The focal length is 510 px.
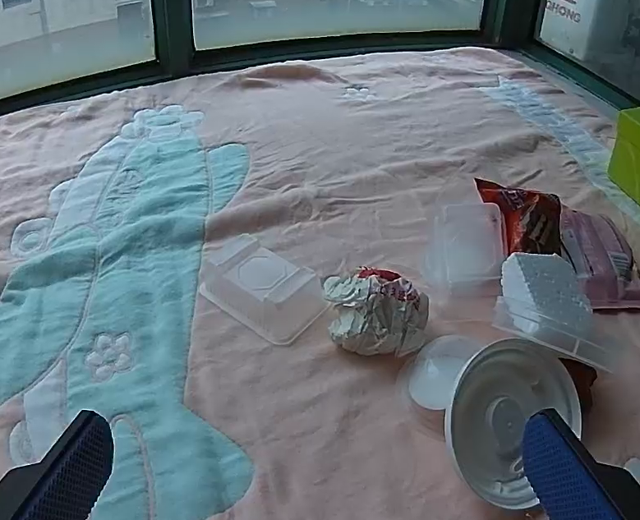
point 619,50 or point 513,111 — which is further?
point 619,50

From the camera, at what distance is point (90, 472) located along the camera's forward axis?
0.310ft

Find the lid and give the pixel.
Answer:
(512, 421)

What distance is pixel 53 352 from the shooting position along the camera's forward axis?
31.6 cm

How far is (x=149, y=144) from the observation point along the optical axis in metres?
0.529

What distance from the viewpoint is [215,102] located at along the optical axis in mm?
609

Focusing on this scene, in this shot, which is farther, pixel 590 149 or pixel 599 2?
pixel 599 2

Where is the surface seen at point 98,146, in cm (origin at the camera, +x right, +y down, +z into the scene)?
(-25.0, -13.0, 52.6)

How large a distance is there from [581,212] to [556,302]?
164 mm

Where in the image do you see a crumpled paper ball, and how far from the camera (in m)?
(376, 310), 0.303 m

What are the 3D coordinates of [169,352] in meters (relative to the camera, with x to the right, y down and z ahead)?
(-0.099, 0.061, 0.320)

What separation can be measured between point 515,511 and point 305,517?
0.383ft

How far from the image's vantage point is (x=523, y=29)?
2.837 feet

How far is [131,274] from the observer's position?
14.75 inches

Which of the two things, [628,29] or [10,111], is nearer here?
[10,111]

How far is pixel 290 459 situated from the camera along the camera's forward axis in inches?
10.55

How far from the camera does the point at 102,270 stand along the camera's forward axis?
0.378m

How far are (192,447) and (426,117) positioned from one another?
0.481m

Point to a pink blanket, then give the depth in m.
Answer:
[282,142], 0.536 m

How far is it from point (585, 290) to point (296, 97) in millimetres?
425
